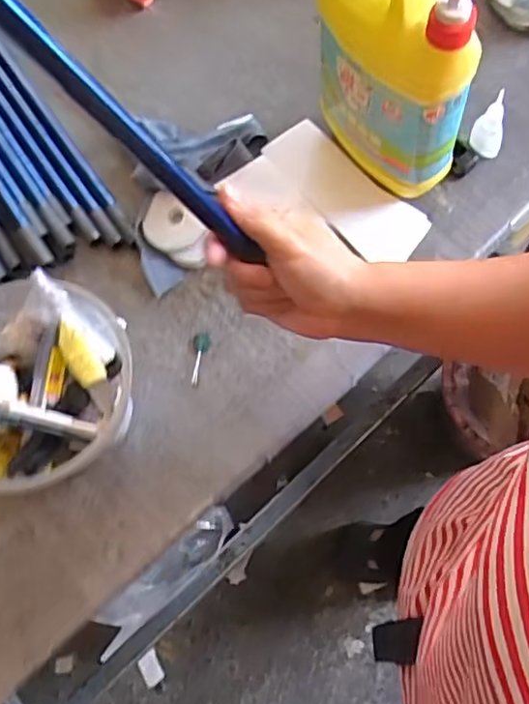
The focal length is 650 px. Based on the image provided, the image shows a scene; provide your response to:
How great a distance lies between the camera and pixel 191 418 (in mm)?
588

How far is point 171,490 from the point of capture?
56.5 cm

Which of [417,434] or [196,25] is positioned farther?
[417,434]

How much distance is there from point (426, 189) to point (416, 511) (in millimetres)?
808

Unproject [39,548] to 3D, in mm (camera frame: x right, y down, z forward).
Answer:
(-188, 166, 564)

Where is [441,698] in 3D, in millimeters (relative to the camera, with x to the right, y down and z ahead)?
(90, 175, 320)

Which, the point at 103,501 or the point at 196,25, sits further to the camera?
the point at 196,25

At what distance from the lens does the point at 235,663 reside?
124.7 cm

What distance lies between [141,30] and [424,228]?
1.283ft

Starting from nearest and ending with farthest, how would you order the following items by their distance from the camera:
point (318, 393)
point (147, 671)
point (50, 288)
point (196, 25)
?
point (50, 288)
point (318, 393)
point (196, 25)
point (147, 671)

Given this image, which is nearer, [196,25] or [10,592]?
[10,592]

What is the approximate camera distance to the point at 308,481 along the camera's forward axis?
3.788 ft

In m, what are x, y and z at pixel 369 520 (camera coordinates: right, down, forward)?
(0.215, 0.343, 1.302)

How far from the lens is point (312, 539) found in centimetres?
130.7

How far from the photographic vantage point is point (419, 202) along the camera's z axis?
2.083ft

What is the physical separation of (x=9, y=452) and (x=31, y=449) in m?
0.042

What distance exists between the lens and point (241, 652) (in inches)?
48.96

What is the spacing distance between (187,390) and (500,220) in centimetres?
34.5

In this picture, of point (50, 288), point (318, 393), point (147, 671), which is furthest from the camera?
point (147, 671)

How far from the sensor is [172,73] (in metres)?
0.720

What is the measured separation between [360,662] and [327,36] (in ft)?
3.627

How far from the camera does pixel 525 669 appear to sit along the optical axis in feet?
0.802

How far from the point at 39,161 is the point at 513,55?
51.4 cm
